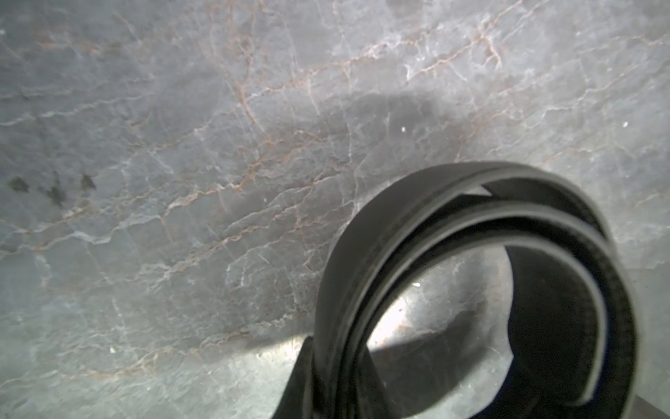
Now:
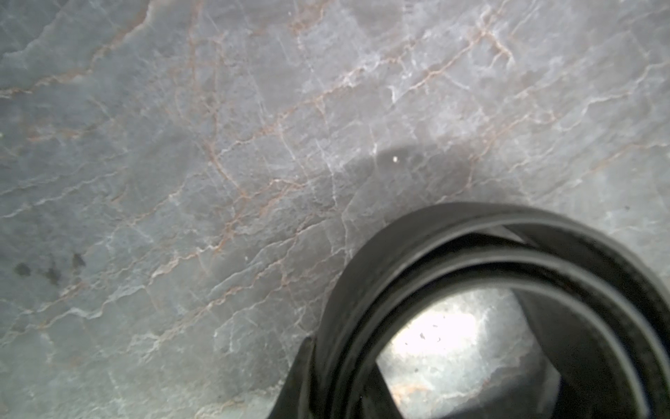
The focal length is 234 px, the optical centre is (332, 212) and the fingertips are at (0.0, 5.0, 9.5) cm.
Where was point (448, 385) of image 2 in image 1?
[423, 324]
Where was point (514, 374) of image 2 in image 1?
[472, 317]
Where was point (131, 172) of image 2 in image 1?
[156, 99]
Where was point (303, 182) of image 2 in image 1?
[324, 136]
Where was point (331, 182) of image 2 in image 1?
[348, 140]
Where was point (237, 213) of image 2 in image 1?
[261, 157]
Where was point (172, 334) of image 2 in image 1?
[184, 266]
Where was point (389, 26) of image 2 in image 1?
[411, 12]
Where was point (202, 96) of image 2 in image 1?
[237, 38]
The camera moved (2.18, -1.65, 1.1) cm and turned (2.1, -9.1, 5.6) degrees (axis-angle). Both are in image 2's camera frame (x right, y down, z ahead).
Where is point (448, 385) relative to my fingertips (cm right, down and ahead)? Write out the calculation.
Match in image 1: (423, 324)
Lens distortion: small
Without the rotation = (423, 324) rotated by (-2.1, 9.1, -5.6) degrees = (484, 332)
Disparity in y = 332 - 385 = -53 px
Pixels from centre = 332 - 212 = 120 px
Depth = (focal length · move down - pixels from centre · move ahead) / disparity = (234 · (-1.65) - 120 · 1.1) / (-53) = (-386.1 - 132) / (-53) = -518.1 / (-53) = 9.8 cm
Right of the camera ≈ 4.9 cm
Down from the camera ≈ 6.8 cm
From the fingertips = (right, down, depth) - fingertips = (4.9, 6.8, 9.8) - (0.0, 5.0, 9.5) = (4.9, 1.8, 0.3) cm
Between the fingers? maybe
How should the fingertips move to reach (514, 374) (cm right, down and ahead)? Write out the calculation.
Match in image 1: (472, 317)
Lens distortion: small
Without the rotation = (472, 317) rotated by (-2.1, 9.1, -5.6) degrees = (544, 323)
Disparity in y = 323 - 374 = -51 px
Pixels from centre = 323 - 212 = 111 px
Depth = (focal length · move down - pixels from centre · move ahead) / disparity = (234 · (-1.65) - 111 · 1.1) / (-51) = (-386.1 - 122.1) / (-51) = -508.2 / (-51) = 10.0 cm
Right of the camera ≈ 7.8 cm
Down from the camera ≈ 6.5 cm
From the fingertips = (right, down, depth) - fingertips = (7.8, 6.5, 10.0) - (0.0, 5.0, 9.5) = (7.8, 1.5, 0.5) cm
Between the fingers? no
